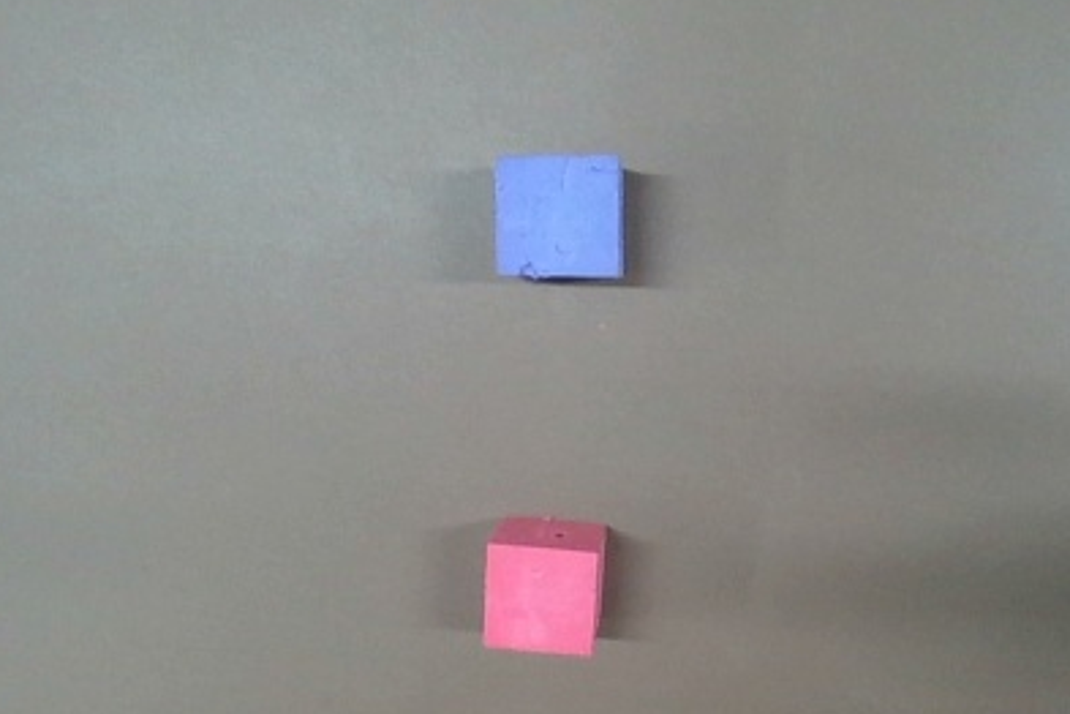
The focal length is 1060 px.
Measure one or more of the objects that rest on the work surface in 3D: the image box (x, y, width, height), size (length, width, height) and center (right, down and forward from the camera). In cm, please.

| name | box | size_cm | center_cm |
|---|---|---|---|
| pink cube | [485, 518, 122, 139] | [6.7, 6.3, 5.8] | [0.8, 12.5, 58.7] |

